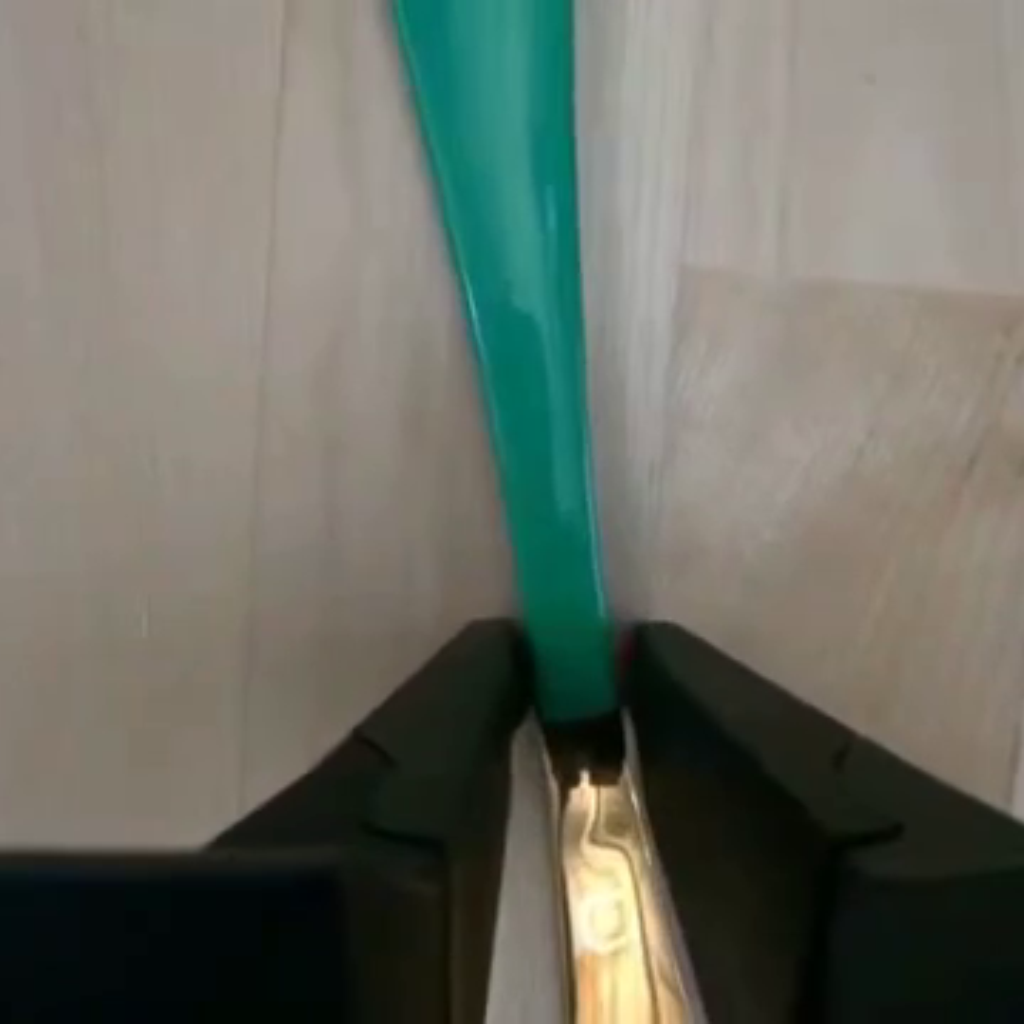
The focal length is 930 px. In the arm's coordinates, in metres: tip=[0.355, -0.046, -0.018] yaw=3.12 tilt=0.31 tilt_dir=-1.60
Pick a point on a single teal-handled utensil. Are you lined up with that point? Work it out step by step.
Single teal-handled utensil: pixel (533, 428)
Spot straight below the gripper: (572, 665)
Gap right in the picture ~ -0.006 m
Gap up in the picture ~ 0.028 m
Picture right, in the arm's axes = (cos(yaw), sin(yaw)) = (cos(3.12), sin(3.12)) = (-1.000, 0.022)
Picture up, in the arm's axes = (-sin(yaw), cos(yaw)) = (-0.022, -1.000)
Move = gap right * picture right + gap up * picture up = -0.006 * (-1.000, 0.022) + 0.028 * (-0.022, -1.000) = (0.005, -0.028) m
Goal = tip + move = (0.355, -0.046) + (0.005, -0.028) = (0.360, -0.074) m
Length of the move = sqrt(0.005**2 + (-0.028)**2) = 0.028 m
Lined up (within 0.02 m)? 0.028 >= 0.02, so no
